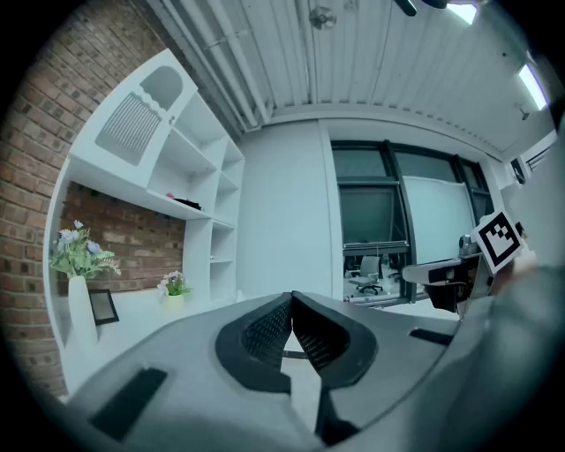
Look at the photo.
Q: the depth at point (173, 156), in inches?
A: 22.9 inches
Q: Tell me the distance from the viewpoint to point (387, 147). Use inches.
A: 60.1 inches
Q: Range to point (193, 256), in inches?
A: 27.6 inches
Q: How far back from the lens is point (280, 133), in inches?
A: 59.2 inches
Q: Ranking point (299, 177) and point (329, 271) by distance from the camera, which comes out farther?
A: point (299, 177)
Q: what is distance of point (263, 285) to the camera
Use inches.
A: 46.4 inches
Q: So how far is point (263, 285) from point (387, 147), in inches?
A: 96.3 inches
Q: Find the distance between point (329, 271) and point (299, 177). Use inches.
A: 38.2 inches
